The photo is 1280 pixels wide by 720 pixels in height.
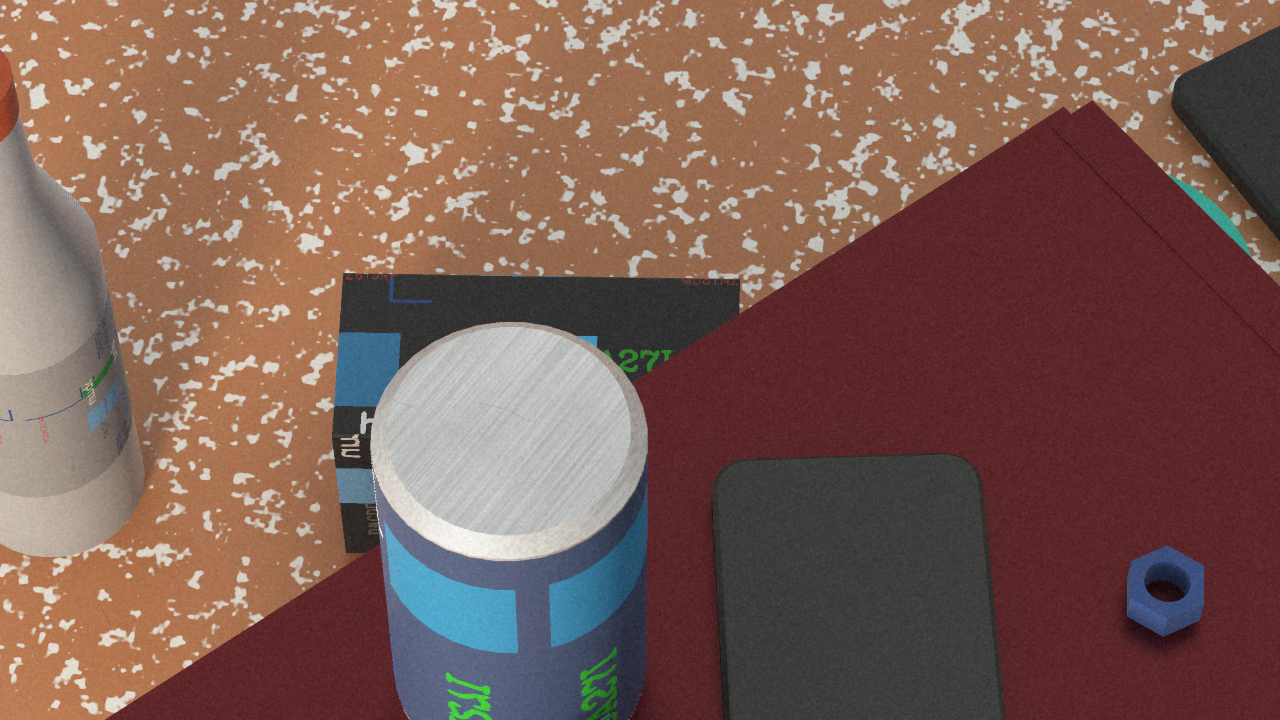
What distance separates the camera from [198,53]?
145.3 centimetres

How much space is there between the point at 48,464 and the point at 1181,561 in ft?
1.354

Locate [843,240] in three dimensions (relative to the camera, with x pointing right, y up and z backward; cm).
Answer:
(7.2, 4.2, -141.0)

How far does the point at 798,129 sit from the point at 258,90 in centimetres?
19.7

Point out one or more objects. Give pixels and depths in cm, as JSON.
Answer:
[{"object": "nut", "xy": [1170, 571], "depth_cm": 105.4}]

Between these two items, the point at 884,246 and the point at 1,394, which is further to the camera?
the point at 1,394

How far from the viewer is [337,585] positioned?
105.7cm

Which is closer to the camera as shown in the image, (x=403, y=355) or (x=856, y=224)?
(x=403, y=355)

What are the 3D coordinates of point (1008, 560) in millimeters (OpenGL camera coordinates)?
(99, -54, -1062)

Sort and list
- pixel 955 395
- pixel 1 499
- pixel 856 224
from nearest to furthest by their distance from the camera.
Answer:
pixel 955 395 → pixel 1 499 → pixel 856 224

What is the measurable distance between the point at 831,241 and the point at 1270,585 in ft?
1.245

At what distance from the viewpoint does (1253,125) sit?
55.99 inches

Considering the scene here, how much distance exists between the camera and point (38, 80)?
1.447 meters

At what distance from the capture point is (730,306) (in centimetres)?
130.3

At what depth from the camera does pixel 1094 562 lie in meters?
1.062

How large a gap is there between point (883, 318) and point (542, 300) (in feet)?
0.736

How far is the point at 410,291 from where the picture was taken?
1306mm

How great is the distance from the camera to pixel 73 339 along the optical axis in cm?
124.2
